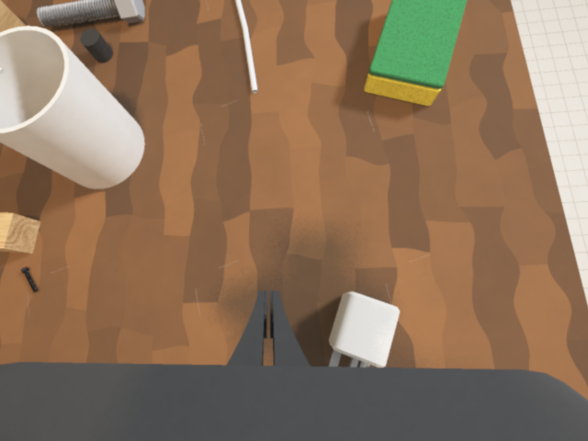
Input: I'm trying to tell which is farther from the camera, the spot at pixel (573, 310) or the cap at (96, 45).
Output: the cap at (96, 45)
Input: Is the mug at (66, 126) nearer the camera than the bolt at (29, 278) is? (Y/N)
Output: Y
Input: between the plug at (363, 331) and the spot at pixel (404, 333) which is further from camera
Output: the spot at pixel (404, 333)
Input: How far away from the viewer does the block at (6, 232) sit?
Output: roughly 10.6in
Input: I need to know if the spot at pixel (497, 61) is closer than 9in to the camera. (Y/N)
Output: N
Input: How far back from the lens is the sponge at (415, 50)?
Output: roughly 11.8in
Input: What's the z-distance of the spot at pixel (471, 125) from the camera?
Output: roughly 12.4in
